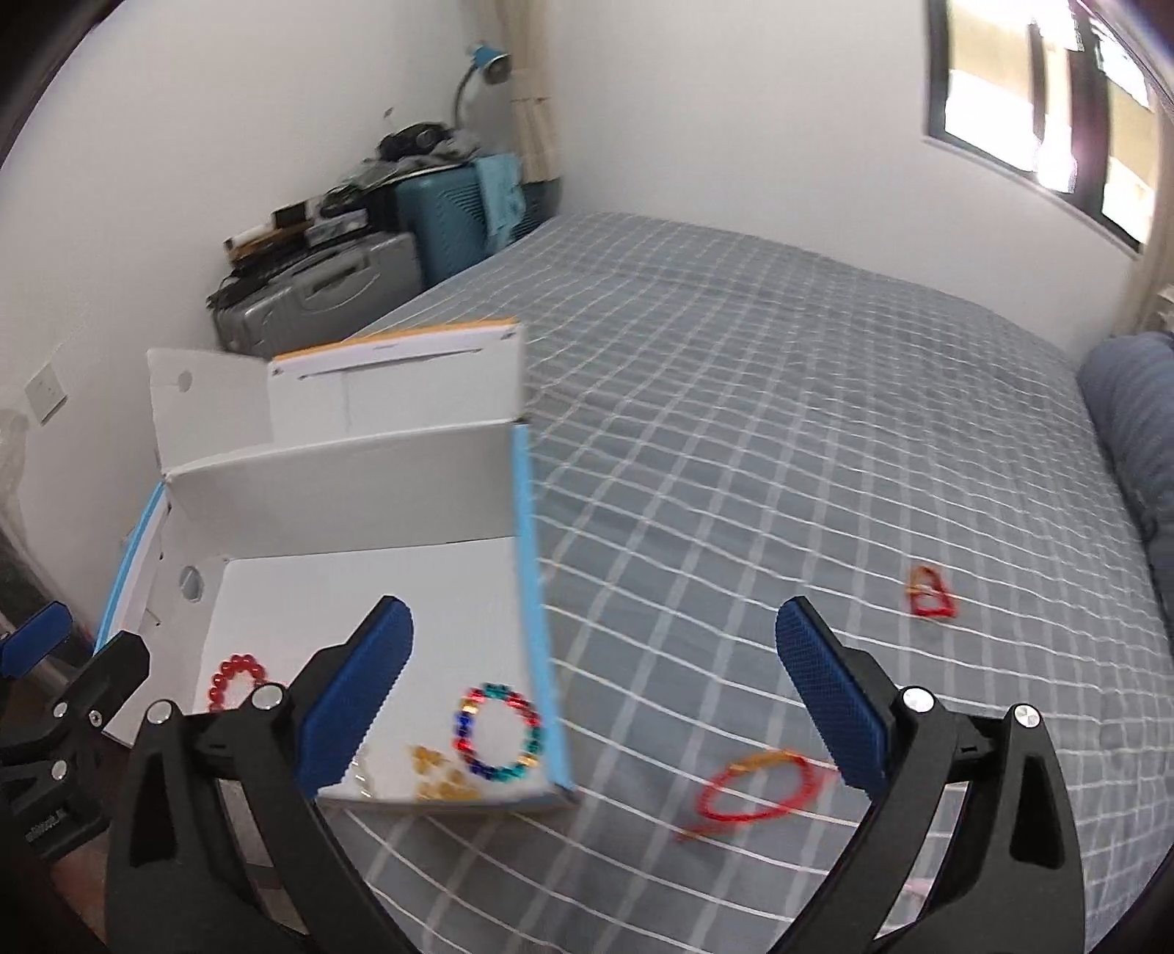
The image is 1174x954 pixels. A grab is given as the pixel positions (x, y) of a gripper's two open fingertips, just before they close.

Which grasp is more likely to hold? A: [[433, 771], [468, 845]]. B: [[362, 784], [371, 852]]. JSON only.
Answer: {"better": "A", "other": "off_balance"}

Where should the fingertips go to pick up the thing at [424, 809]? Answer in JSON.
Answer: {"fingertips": [[445, 787], [447, 828]]}

